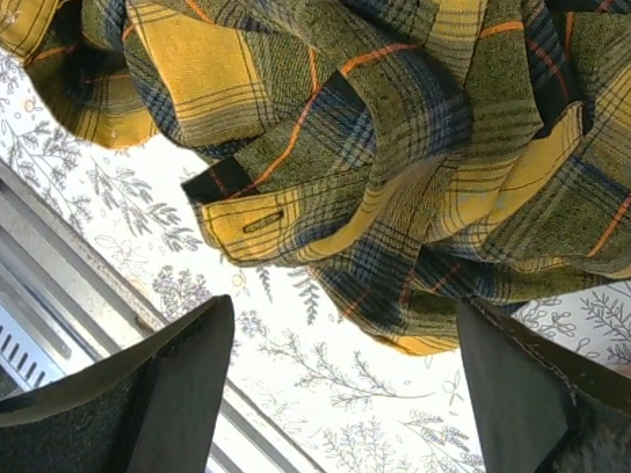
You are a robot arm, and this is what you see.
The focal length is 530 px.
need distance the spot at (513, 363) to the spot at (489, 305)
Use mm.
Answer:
34 millimeters
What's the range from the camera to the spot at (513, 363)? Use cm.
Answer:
9.5 centimeters
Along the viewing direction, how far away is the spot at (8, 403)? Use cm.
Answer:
7.5 centimeters
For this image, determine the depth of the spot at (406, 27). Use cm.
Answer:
15.9 centimeters
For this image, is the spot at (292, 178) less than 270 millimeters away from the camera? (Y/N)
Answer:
Y
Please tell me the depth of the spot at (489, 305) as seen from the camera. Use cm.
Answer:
12.8 centimeters
